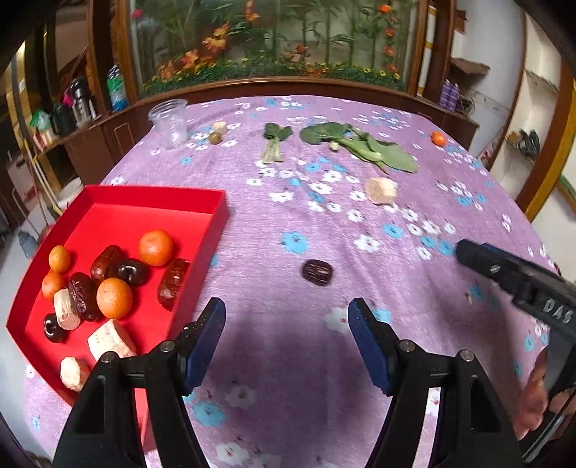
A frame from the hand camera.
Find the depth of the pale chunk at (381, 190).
23.5 cm
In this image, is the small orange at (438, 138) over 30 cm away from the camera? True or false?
True
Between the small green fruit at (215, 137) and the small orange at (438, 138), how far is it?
51.7 cm
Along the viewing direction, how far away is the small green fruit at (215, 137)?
34.5 cm
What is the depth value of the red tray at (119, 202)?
22.9 cm
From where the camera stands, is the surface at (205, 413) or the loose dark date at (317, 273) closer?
The surface at (205, 413)
